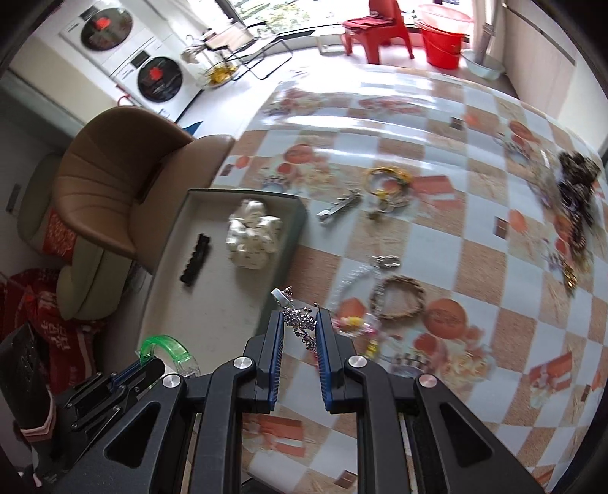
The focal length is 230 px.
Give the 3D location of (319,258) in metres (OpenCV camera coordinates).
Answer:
(0.026, -0.001, 0.276)

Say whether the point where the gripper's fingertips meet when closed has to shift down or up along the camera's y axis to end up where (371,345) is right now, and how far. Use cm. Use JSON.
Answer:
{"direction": "down", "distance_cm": 5.2}

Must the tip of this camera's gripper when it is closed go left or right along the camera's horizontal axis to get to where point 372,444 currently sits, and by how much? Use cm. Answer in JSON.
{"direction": "right", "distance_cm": 1.7}

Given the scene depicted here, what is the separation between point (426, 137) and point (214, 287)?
1.227ft

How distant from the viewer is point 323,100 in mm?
354

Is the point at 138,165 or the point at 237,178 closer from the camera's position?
the point at 237,178

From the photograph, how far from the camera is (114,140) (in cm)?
59.5

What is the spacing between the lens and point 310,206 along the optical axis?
0.302m

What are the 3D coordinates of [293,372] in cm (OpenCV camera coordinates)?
(-0.4, 13.0, 24.7)

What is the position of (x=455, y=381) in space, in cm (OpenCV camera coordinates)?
(16.7, 12.9, 18.1)

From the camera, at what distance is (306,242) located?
28.9 cm

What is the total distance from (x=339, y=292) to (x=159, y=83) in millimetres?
2419

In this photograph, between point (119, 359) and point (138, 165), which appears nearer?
point (138, 165)

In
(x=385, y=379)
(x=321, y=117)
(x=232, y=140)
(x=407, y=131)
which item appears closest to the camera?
(x=385, y=379)

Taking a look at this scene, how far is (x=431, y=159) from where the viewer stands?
0.258 metres

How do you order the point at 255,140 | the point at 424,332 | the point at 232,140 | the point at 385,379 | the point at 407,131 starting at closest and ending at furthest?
1. the point at 385,379
2. the point at 424,332
3. the point at 407,131
4. the point at 255,140
5. the point at 232,140

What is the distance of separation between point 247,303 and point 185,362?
14.1 cm

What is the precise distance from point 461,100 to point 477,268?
0.969ft

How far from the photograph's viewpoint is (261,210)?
293 mm

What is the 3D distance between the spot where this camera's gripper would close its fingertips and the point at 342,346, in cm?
4.3

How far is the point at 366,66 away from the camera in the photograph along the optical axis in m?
0.342

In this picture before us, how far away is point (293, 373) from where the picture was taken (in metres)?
0.247

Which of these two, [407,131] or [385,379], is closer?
[385,379]

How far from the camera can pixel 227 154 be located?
617mm

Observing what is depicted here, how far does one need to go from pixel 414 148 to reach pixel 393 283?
0.632 ft

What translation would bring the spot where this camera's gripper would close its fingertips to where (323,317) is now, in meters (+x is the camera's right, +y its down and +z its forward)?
(0.011, -0.008, -0.016)

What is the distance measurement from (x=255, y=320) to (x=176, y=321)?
14.5 cm
